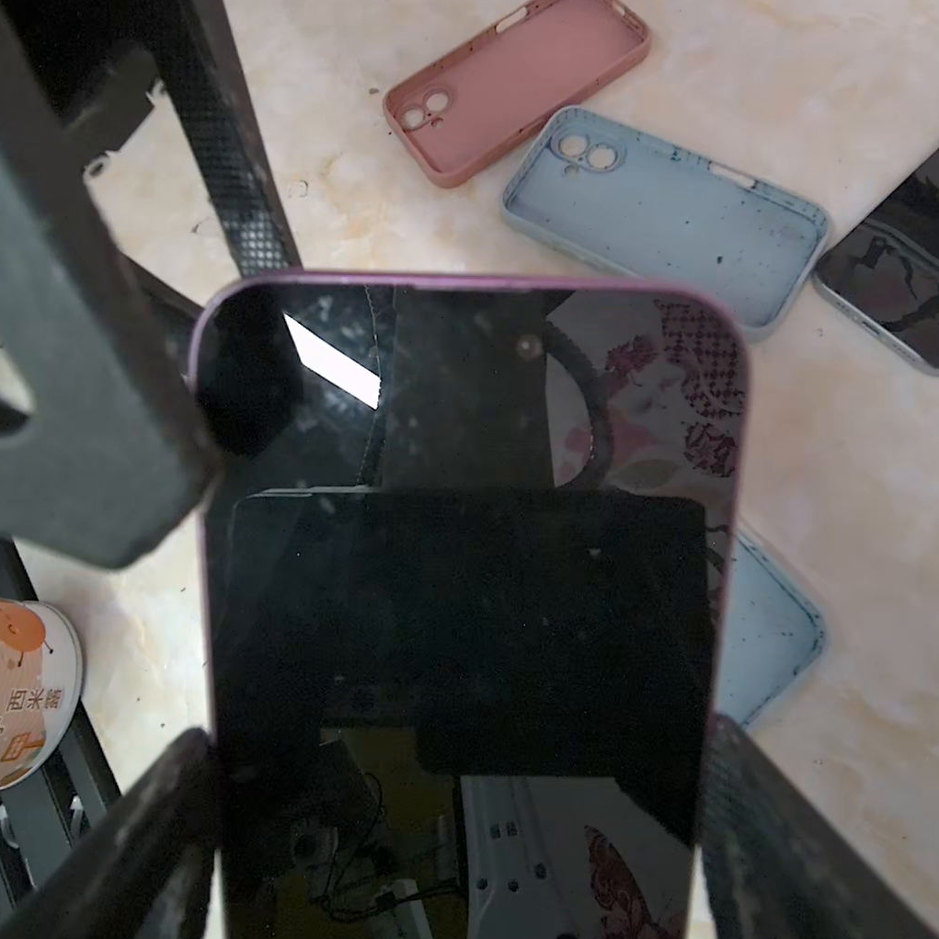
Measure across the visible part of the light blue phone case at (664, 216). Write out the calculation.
Real size ≈ 15.1 cm
Opposite edges: (528, 153), (802, 280)
Size in the image = sqrt((802 - 528)^2 + (280 - 153)^2) = 302 px
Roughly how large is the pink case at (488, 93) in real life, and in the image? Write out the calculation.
Real size ≈ 15.1 cm
Opposite edges: (408, 148), (621, 4)
Size in the image = sqrt((621 - 408)^2 + (148 - 4)^2) = 257 px
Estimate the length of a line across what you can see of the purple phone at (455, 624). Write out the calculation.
Real size ≈ 6.8 cm
Opposite edges: (208, 628), (718, 621)
Size in the image = sqrt((718 - 208)^2 + (628 - 621)^2) = 510 px
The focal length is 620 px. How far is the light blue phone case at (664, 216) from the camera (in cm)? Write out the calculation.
Distance = focal length * real size / size in the image = 620 * 15.1 / 302 = 31.0 cm
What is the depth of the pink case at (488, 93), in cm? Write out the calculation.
Distance = focal length * real size / size in the image = 620 * 15.1 / 257 = 36.4 cm
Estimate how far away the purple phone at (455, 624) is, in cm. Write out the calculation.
Distance = focal length * real size / size in the image = 620 * 6.8 / 510 = 8.3 cm
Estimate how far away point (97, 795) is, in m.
0.26
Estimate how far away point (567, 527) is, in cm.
7.9
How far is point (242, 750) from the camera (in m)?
0.09
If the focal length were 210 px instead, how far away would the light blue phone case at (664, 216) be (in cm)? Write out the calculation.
Distance = focal length * real size / size in the image = 210 * 15.1 / 302 = 10.5 cm
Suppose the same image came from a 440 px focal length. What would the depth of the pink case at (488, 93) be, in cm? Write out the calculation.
Distance = focal length * real size / size in the image = 440 * 15.1 / 257 = 25.9 cm
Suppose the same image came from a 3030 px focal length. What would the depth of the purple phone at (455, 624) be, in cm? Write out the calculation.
Distance = focal length * real size / size in the image = 3030 * 6.8 / 510 = 40.4 cm
